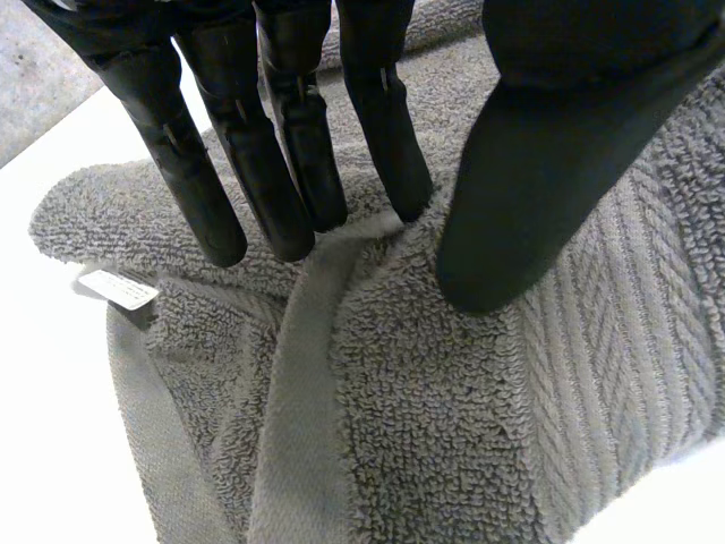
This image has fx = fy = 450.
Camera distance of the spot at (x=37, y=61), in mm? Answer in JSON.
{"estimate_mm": 568}
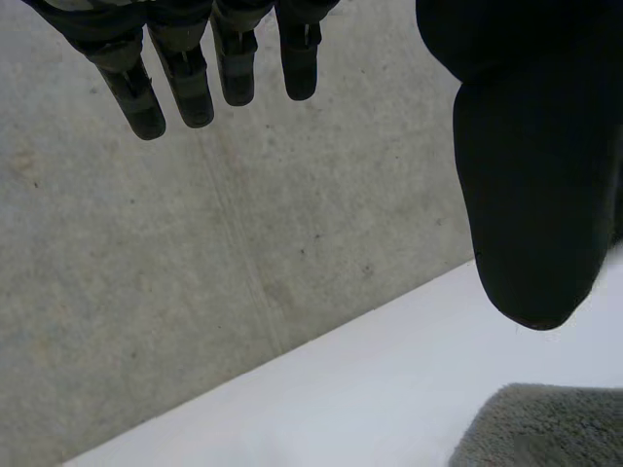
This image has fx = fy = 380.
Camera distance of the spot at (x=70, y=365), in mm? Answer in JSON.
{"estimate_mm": 532}
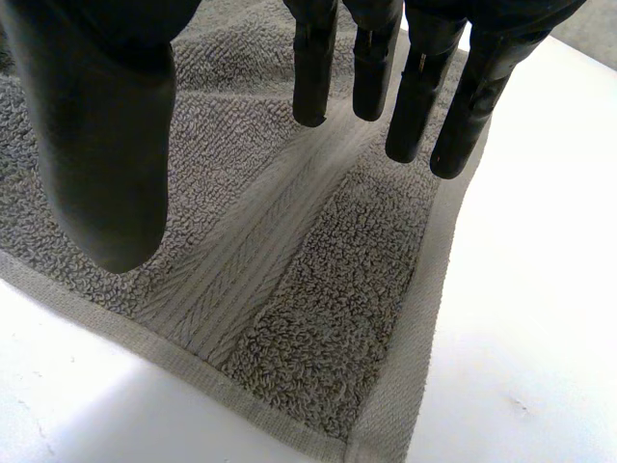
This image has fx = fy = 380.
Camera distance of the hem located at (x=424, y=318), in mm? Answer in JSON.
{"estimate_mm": 178}
